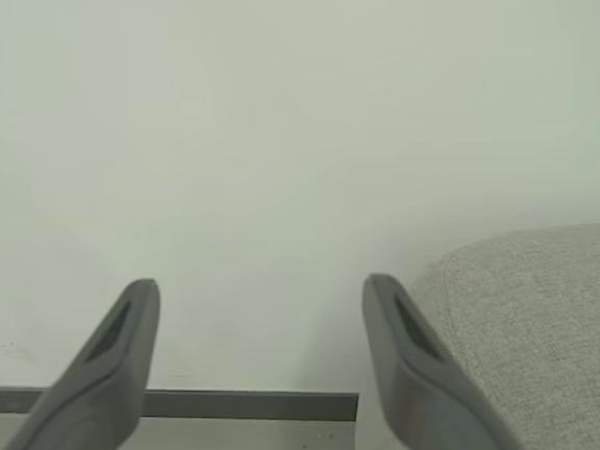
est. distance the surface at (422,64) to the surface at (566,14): 9 centimetres
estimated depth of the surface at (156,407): 57 centimetres
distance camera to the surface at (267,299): 49 centimetres
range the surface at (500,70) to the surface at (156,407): 48 centimetres
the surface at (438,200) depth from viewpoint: 43 centimetres
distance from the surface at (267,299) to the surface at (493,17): 29 centimetres
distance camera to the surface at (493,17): 36 centimetres
